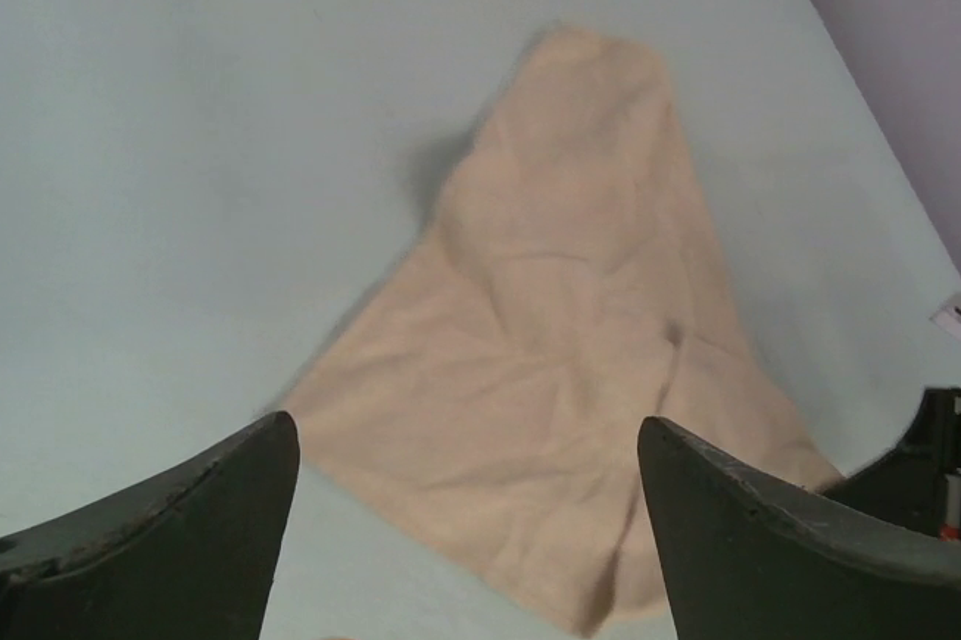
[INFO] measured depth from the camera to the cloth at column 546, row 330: 0.46 m
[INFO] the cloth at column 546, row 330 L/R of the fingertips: Right
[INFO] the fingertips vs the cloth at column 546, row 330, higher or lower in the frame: Lower
